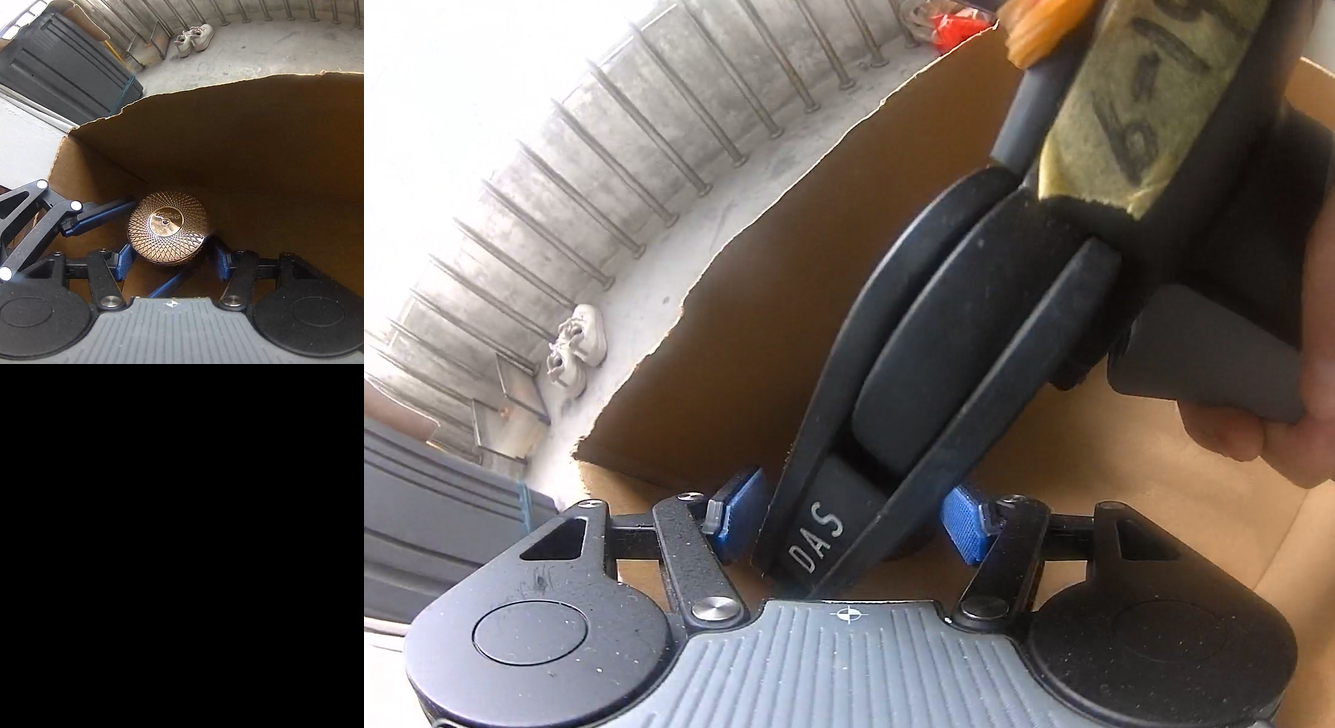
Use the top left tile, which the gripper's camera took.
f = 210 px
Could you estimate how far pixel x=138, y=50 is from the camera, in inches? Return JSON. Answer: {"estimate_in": 50.3}
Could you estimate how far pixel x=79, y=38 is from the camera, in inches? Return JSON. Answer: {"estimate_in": 29.1}
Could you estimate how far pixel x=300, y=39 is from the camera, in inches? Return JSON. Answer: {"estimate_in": 28.6}
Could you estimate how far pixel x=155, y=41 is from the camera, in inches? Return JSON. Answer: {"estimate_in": 47.0}
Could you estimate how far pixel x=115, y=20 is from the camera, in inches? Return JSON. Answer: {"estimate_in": 49.1}
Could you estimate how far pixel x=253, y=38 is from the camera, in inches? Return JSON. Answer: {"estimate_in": 34.9}
